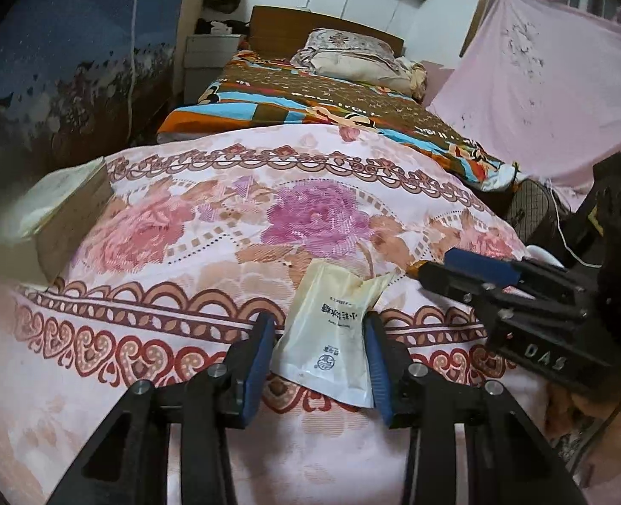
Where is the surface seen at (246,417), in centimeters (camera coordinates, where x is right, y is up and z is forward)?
(-1.9, -4.7, 6.2)

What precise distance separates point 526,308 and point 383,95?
175.1cm

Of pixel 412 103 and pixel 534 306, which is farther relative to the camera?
pixel 412 103

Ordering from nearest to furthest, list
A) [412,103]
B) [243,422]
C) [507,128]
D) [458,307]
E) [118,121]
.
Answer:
[243,422] < [458,307] < [118,121] < [507,128] < [412,103]

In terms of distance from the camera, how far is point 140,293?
0.361ft

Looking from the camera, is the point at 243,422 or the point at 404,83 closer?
the point at 243,422

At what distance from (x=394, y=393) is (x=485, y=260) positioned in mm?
129

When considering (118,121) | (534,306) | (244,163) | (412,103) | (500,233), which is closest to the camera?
(534,306)

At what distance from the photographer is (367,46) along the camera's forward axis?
1511mm

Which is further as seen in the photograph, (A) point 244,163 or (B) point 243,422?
(A) point 244,163

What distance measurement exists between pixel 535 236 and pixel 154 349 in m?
1.025

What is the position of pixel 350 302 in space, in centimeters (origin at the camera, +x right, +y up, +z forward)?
(1.8, -2.2, 11.6)

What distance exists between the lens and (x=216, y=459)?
0.139ft

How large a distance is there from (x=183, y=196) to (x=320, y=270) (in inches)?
4.73

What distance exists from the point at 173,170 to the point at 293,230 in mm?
130

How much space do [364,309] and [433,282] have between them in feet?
0.191

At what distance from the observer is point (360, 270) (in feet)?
0.504

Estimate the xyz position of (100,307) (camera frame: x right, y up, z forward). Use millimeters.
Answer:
(-110, -28, 102)

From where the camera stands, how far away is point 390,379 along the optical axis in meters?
0.073

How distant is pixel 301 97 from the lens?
867 mm

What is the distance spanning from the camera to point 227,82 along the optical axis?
0.804 metres

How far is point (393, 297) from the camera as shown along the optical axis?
0.147 metres

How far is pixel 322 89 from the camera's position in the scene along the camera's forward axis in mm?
1144
